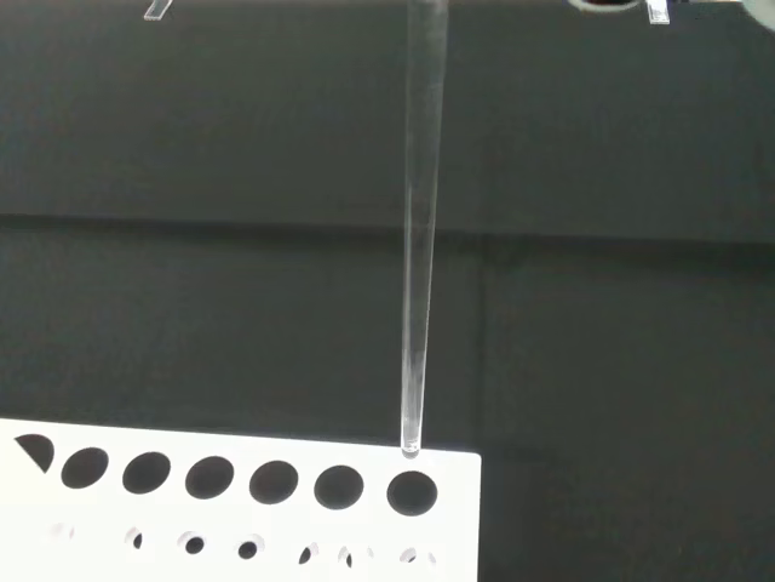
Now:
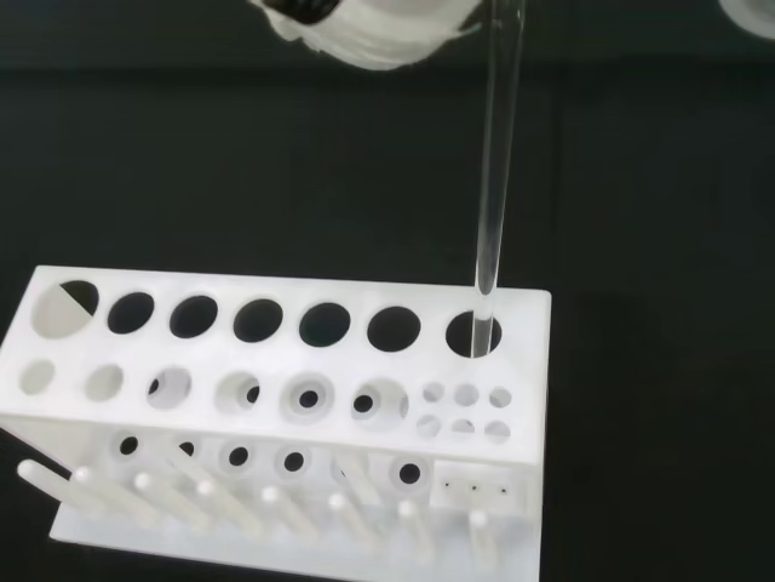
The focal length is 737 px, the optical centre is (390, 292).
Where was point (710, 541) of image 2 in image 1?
out of view
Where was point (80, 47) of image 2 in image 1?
[37, 197]
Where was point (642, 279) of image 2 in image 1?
[556, 435]
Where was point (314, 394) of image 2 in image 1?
[253, 545]
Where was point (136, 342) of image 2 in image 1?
[91, 496]
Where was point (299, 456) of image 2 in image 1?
out of view
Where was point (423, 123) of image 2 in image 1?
[361, 283]
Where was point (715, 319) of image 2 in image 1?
[619, 474]
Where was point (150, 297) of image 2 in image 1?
[104, 452]
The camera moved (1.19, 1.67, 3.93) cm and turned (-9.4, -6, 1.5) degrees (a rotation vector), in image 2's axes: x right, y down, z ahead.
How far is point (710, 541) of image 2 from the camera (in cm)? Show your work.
Same point in image 1: out of view, so can't triangulate
Estimated depth ~ 31.9 cm
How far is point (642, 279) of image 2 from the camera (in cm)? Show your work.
Same point in image 1: (556, 435)
Lens distortion: small
With the camera's turn undone = (556, 435) rotated by (9.4, 6, -1.5) degrees = (638, 309)
Disparity in y = 309 - 279 = 30 px
Pixels from centre = 309 - 292 = 17 px
Depth = (focal length * move down - pixels from centre * move ahead) / disparity = (737 * 1.67 - 17 * 3.93) / 30 = (1230.79 - 66.81) / 30 = 1163.98 / 30 = 38.8 cm
